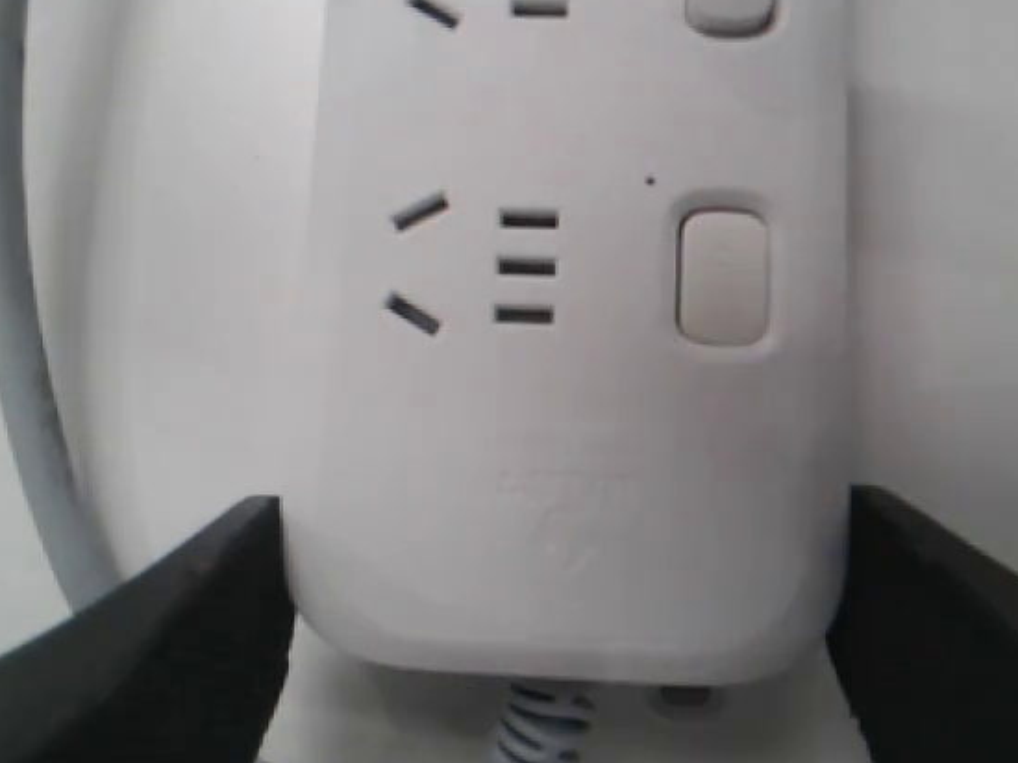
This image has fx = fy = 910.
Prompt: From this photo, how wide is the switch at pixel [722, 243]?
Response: 0.4 inches.

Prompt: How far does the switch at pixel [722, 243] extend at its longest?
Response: 0.7 inches.

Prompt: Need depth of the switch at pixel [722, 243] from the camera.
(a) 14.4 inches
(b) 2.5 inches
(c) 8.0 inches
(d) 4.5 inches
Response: d

